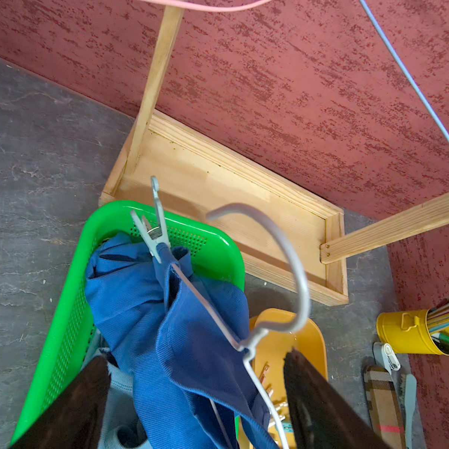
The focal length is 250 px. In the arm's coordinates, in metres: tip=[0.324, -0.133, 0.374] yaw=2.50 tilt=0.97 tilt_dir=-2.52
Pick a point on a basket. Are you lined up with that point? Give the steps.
Basket: pixel (218, 262)
Spot straight below the gripper: (105, 352)
Gap right in the image ≈ 0.174 m
Gap up in the image ≈ 0.139 m
Image right, in the arm's axes = (cos(yaw), sin(yaw)) = (cos(2.50), sin(2.50)) = (-0.801, 0.598)
Image up, in the arm's axes = (-sin(yaw), cos(yaw)) = (-0.598, -0.801)
Move = gap right × image right + gap up × image up = 0.174 × (-0.801, 0.598) + 0.139 × (-0.598, -0.801) = (-0.222, -0.007) m
Target = tip + move = (0.324, -0.133) + (-0.222, -0.007) = (0.102, -0.140) m
Distance to move = √((-0.222)² + (-0.007)²) = 0.222 m
Lined up (within 0.02 m)? 0.222 ≥ 0.02, so no
